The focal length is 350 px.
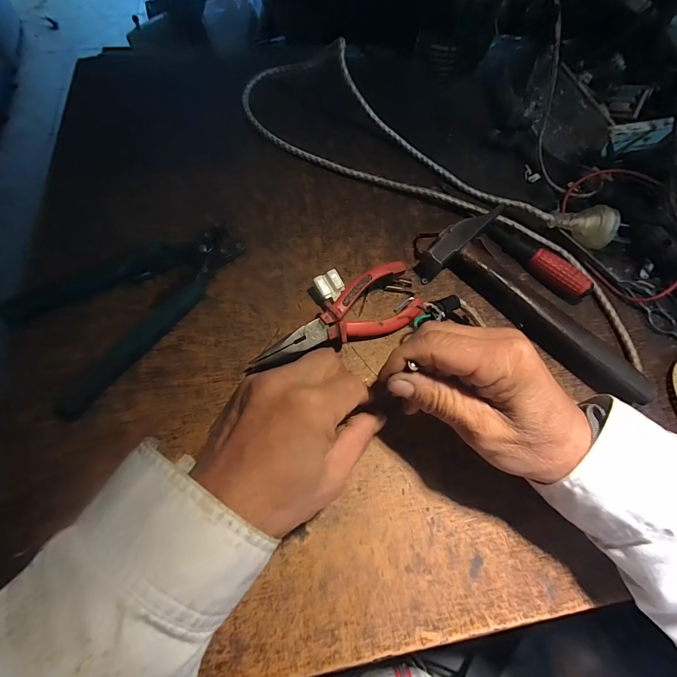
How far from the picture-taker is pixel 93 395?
26.1 cm

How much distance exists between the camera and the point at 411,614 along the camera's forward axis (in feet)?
0.76

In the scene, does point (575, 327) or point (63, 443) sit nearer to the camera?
point (63, 443)

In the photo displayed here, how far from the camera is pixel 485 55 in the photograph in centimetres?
39.2

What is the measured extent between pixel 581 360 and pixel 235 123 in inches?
16.95

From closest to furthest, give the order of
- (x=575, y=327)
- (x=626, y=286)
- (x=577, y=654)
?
(x=575, y=327) → (x=626, y=286) → (x=577, y=654)

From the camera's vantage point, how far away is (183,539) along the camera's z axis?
17.2 centimetres

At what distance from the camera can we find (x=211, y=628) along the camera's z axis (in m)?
0.18

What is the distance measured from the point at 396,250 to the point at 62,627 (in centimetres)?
31.7

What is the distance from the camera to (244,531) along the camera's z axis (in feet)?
0.59

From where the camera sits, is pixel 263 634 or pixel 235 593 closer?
pixel 235 593

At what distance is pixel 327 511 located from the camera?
0.25 m

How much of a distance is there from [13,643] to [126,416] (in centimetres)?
12.5

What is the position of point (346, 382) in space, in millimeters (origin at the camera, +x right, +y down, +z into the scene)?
(6, 26, 215)

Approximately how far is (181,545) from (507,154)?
457 millimetres

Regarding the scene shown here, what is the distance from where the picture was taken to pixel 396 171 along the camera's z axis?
14.30 inches

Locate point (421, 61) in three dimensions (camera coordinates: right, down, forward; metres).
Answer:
(0.112, -0.370, 0.440)

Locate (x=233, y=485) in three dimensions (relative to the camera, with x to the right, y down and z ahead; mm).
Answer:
(-53, 74, 186)

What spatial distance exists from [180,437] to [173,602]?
0.11 m

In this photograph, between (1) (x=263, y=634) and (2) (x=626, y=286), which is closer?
(1) (x=263, y=634)

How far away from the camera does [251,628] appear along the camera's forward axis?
0.22 meters

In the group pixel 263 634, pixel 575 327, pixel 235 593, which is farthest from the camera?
pixel 575 327

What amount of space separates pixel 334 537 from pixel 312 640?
0.05 metres
